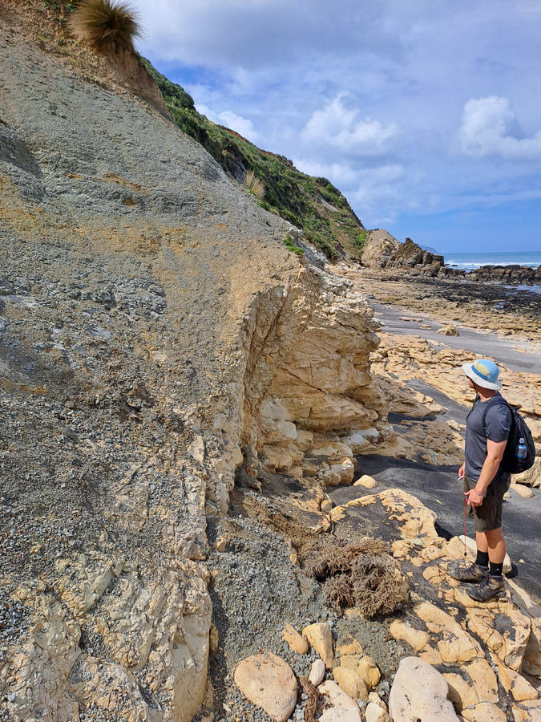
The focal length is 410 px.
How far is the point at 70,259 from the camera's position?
491 cm

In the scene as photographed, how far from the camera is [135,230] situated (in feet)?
19.2

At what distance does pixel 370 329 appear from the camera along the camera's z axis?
7.16 m

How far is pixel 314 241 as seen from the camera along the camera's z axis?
35.4m

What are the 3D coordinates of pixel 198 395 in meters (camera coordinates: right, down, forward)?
(-0.76, 0.37, 4.32)

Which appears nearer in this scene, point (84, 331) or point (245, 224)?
point (84, 331)

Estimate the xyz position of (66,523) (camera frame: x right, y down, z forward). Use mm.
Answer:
(-1287, 1022, 2572)

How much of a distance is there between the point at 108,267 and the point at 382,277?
43.7m

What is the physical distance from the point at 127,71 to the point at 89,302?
249 inches

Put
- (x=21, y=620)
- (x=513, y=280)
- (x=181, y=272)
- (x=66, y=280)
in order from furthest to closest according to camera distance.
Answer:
(x=513, y=280) > (x=181, y=272) > (x=66, y=280) > (x=21, y=620)

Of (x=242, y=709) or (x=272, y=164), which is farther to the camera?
(x=272, y=164)

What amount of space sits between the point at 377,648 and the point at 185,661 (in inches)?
60.3

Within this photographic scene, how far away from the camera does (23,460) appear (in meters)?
2.79

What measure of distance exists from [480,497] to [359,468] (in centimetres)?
335

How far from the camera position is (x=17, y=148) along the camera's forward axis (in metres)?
5.82

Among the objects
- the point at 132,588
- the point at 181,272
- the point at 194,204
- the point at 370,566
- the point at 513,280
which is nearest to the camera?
the point at 132,588

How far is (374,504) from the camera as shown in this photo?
5.31 m

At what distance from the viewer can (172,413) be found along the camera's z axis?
4.01 m

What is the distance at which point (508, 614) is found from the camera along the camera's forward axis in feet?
11.8

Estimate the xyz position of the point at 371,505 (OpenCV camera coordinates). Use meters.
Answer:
(1.31, 1.88, 5.30)

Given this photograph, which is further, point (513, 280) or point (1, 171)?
point (513, 280)

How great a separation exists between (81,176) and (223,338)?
3536 mm

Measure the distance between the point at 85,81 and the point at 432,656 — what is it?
9.86 meters
